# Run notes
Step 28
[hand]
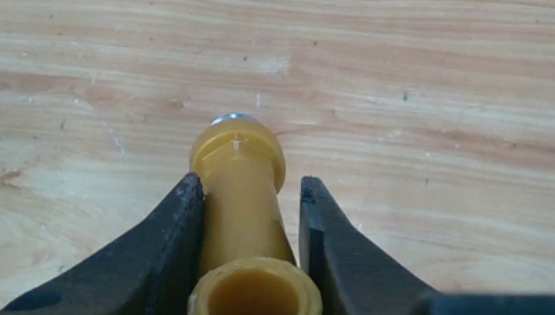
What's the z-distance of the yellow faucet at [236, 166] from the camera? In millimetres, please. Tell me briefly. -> That's 152 millimeters.
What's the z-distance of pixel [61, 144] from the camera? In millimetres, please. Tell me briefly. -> 365 millimeters, roughly.
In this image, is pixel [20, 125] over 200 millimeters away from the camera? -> Yes
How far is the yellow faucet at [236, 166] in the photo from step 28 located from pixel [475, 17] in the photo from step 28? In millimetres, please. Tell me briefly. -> I get 286 millimeters.
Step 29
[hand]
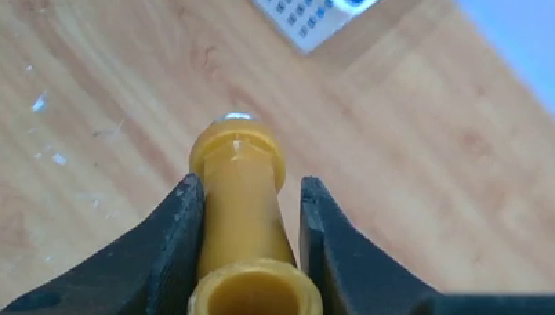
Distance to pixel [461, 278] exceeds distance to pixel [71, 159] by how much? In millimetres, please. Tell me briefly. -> 121 millimeters.
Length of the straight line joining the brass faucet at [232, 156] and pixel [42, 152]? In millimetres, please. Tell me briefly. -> Somewhere around 273 millimeters.
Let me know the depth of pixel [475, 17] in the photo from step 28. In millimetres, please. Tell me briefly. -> I'd estimate 383 millimeters.
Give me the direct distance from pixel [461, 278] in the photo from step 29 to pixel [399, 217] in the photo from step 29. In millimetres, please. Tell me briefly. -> Somewhere around 75 millimeters.
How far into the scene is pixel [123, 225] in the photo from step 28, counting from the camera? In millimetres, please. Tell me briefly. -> About 351 millimeters.
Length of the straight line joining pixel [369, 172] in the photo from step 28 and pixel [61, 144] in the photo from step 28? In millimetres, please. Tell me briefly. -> About 189 millimeters apart.
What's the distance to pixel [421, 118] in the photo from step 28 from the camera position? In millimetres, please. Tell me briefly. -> Approximately 365 millimeters.
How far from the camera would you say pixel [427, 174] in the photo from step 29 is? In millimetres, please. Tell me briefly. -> Around 551 millimeters.
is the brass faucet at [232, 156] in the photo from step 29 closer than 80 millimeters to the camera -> No
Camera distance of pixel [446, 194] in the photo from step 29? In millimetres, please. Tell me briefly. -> 552 millimeters from the camera.
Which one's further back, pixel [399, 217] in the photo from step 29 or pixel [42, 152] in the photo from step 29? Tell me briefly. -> Farther: pixel [399, 217] in the photo from step 29
